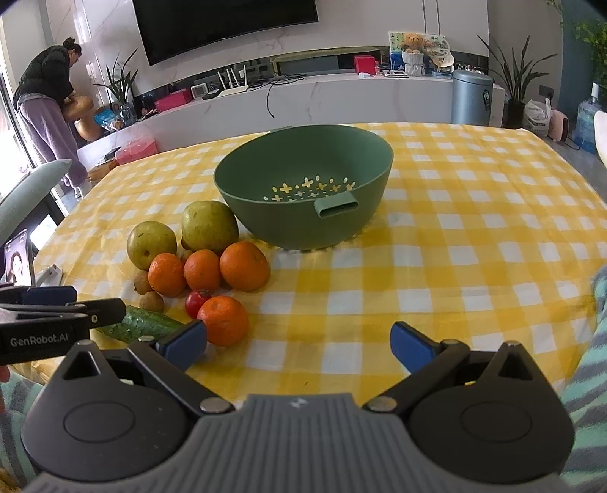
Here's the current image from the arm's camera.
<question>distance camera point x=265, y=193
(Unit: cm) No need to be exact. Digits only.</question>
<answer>38</answer>
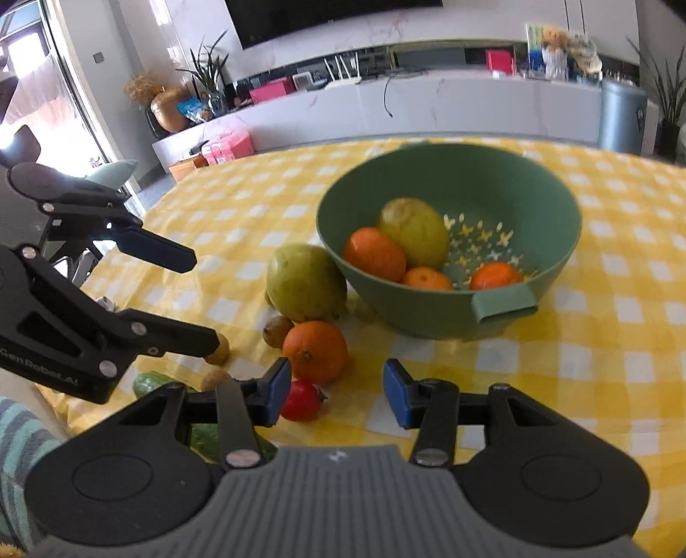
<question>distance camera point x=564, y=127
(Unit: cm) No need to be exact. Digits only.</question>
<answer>116</answer>
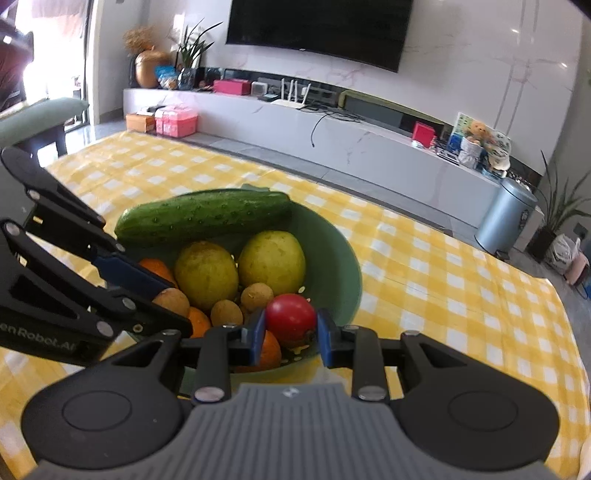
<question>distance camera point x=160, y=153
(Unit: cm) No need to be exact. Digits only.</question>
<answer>52</answer>
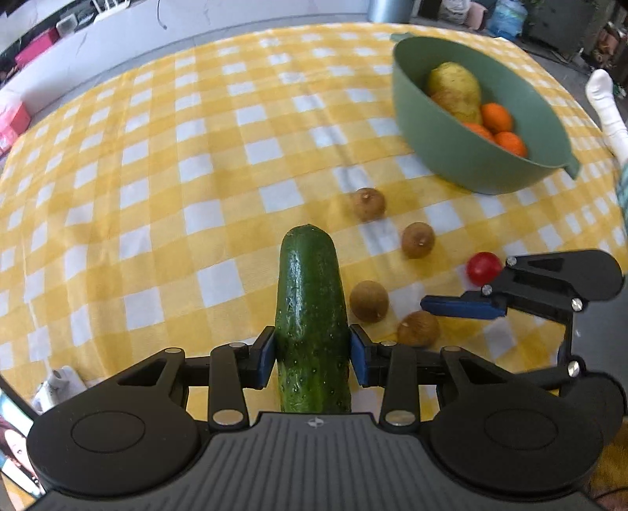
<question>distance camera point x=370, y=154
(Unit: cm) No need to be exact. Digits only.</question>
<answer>25</answer>
